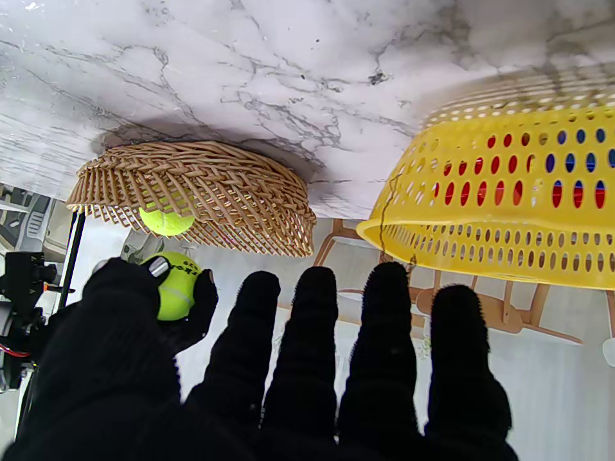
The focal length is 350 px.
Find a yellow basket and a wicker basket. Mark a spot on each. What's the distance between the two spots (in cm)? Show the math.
Yellow basket: at (541, 196), depth: about 14.2 cm
Wicker basket: at (223, 185), depth: about 28.2 cm
Difference in the image plane: about 15.8 cm
Depth difference = 28.2 - 14.2 = 14.0 cm
Distance = sqrt(difference in the image plane^2 + depth difference^2) = sqrt(15.8^2 + 14.0^2) = 21.1 cm
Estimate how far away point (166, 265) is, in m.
0.298
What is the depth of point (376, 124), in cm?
22.2
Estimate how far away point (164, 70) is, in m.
0.210
